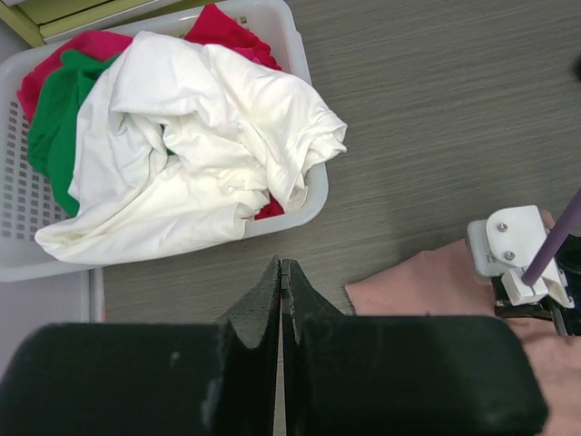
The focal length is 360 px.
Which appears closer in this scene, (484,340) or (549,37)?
(484,340)

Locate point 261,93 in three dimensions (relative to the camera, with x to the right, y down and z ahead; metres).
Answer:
(-0.027, -0.116, 0.326)

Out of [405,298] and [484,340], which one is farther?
[405,298]

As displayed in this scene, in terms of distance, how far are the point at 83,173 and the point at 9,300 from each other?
0.521 feet

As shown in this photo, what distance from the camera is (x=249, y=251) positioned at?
0.418 meters

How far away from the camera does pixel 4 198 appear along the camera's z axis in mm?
365

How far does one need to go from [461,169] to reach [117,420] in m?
0.449

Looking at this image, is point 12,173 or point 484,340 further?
point 12,173

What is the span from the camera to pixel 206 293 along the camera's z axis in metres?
0.410

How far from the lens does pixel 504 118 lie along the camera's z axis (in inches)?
16.78

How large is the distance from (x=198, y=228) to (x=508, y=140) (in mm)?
371

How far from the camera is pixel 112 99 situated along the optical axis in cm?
29.6

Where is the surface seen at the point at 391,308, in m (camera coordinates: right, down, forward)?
(0.108, 0.095, 0.384)

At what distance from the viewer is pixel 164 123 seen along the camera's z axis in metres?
0.308

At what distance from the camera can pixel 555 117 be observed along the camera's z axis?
1.377ft

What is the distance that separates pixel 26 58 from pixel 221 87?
0.265 m

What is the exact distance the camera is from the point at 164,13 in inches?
18.07

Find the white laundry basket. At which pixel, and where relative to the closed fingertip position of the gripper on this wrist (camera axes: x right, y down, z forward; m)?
[313, 202], offset (0.023, -0.034, 0.163)
